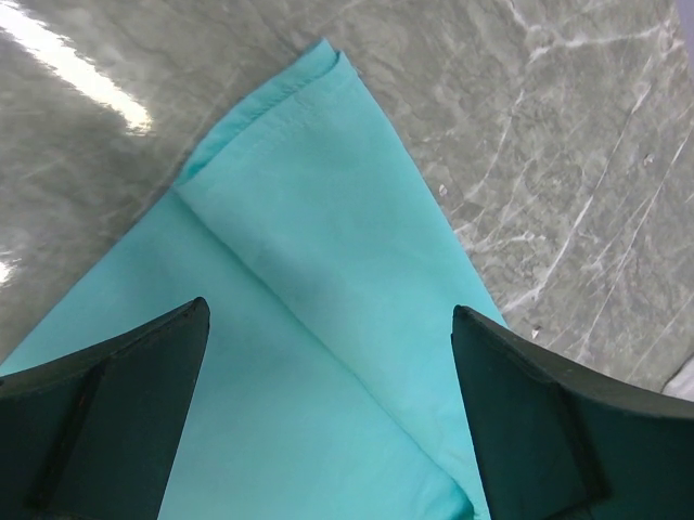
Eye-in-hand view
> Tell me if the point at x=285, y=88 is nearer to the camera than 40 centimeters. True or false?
True
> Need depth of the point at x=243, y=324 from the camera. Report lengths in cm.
22.5 centimeters
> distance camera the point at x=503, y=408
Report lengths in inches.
3.9 inches
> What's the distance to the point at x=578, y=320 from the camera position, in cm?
39.8 centimeters
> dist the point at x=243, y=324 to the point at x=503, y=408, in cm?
15.5 centimeters
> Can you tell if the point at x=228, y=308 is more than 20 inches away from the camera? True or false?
False
